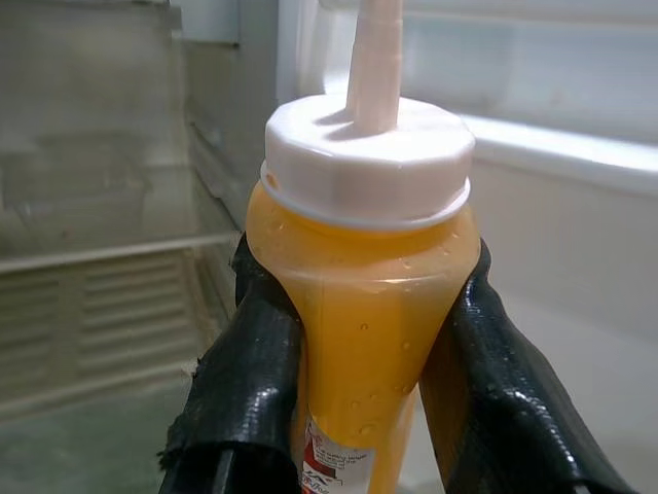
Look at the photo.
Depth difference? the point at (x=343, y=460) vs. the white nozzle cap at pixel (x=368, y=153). Approx. 37 millimetres
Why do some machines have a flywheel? A flywheel stores rotational energy and helps keep the machine's speed steady.
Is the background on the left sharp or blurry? It is blurry
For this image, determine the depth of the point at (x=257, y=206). Approx. 71 millimetres
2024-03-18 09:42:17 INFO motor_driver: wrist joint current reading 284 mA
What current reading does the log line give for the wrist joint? 284 mA
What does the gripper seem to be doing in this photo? It seems to be putting a squeeze bottle into a fridge or taking it out.
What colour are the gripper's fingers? Shiny black
